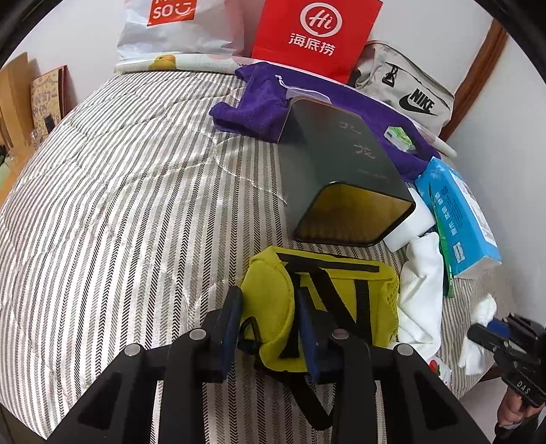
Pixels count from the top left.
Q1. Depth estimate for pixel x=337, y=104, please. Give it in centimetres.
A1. I'd say 34.7 cm.

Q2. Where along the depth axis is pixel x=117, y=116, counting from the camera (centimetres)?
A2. 19.7 cm.

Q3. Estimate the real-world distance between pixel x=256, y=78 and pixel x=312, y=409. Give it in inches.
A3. I get 13.2 in.

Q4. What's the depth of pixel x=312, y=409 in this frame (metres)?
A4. The camera is 0.088 m from pixel x=312, y=409.

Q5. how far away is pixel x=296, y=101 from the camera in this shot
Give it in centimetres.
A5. It's 17.3 cm away.

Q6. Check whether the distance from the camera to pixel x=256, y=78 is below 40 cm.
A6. Yes

